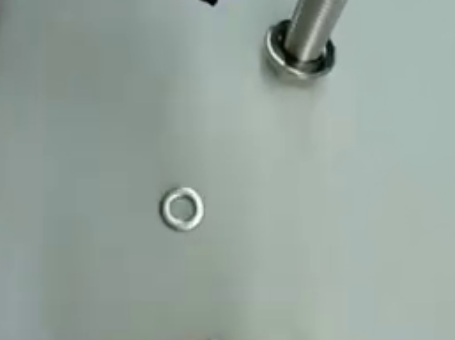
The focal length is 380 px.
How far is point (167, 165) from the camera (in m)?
0.170
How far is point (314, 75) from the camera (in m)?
0.169
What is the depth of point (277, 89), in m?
0.183
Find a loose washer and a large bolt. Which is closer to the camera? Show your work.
Loose washer: pixel (183, 206), depth: about 16.5 cm
Large bolt: pixel (312, 20), depth: about 14.3 cm
Compare the depths: 14.3 < 16.5
Closer to the camera: large bolt
